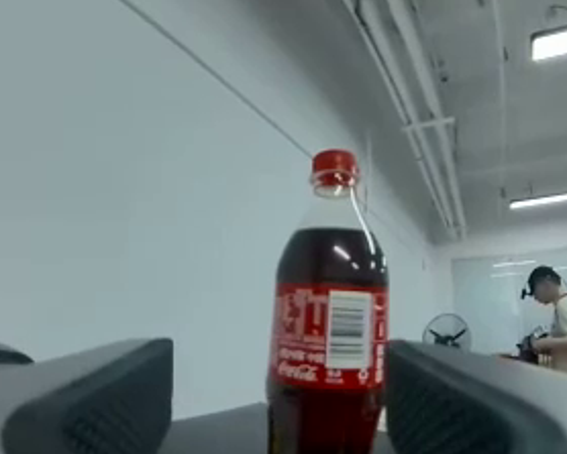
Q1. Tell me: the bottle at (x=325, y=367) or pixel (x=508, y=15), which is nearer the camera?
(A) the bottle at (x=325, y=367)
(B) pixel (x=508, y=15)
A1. (A) the bottle at (x=325, y=367)

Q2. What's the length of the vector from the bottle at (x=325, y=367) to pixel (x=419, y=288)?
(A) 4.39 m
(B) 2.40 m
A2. (A) 4.39 m

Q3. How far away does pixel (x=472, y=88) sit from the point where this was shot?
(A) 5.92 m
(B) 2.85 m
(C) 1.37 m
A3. (B) 2.85 m

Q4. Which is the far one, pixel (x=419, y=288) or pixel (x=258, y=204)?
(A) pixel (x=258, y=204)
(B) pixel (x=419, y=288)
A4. (B) pixel (x=419, y=288)

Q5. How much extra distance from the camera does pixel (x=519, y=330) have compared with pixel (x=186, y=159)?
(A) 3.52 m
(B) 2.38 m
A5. (A) 3.52 m

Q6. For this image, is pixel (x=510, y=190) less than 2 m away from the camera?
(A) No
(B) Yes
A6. (A) No

